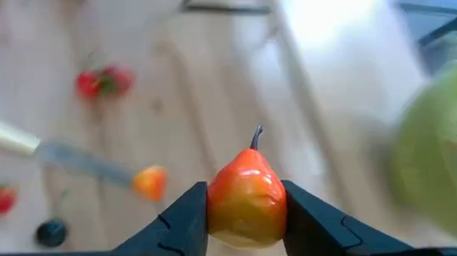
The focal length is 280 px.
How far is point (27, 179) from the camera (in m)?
0.25
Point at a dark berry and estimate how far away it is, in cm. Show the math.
Location: (51, 232)
Endpoints: (51, 219), (51, 247)
Size in pixels = 247 - 219 = 28 px
Real size ≈ 2.3 cm
Depth = focal length · real size / size in pixels = 280 · 2.3 / 28 = 23.0 cm
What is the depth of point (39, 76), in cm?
28.2
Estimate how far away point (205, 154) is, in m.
0.34
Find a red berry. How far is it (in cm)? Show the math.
Location: (87, 82)
Endpoints: (87, 71), (87, 98)
Size in pixels = 98 - 71 = 27 px
Real size ≈ 2.8 cm
Depth = focal length · real size / size in pixels = 280 · 2.8 / 27 = 29.0 cm
